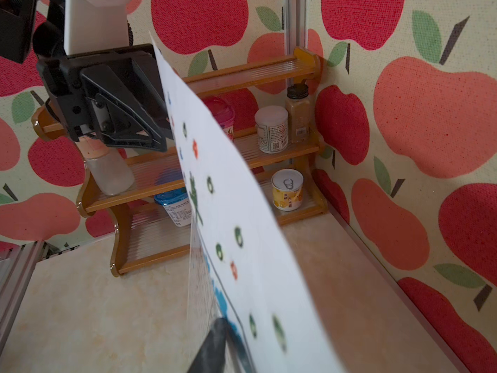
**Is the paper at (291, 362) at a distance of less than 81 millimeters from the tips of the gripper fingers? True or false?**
True

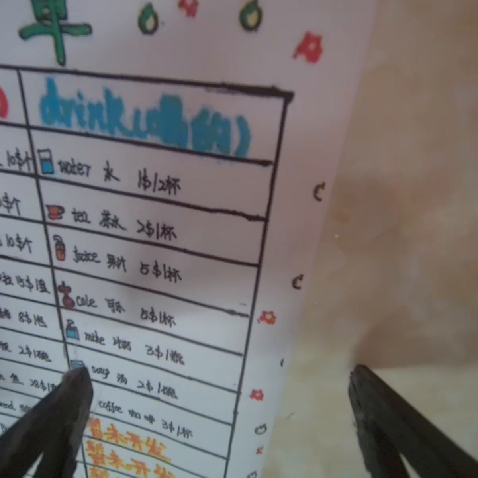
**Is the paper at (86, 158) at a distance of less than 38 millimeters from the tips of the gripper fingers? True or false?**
False

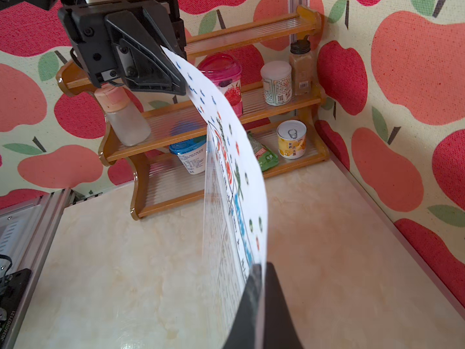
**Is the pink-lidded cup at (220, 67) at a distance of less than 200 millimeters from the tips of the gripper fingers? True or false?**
False

